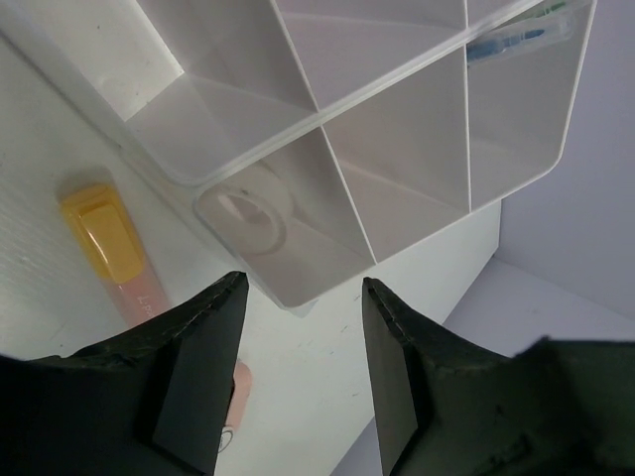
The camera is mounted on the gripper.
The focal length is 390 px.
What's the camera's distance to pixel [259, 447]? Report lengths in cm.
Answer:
Around 38.1 cm.
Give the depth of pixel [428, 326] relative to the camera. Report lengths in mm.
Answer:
Estimated at 93 mm.
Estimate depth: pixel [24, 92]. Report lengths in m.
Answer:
Approximately 0.143 m.
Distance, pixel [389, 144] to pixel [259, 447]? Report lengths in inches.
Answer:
Around 12.8 in.
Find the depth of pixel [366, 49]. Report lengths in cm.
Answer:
It's about 13.5 cm away.
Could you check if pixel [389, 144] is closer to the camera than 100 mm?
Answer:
no
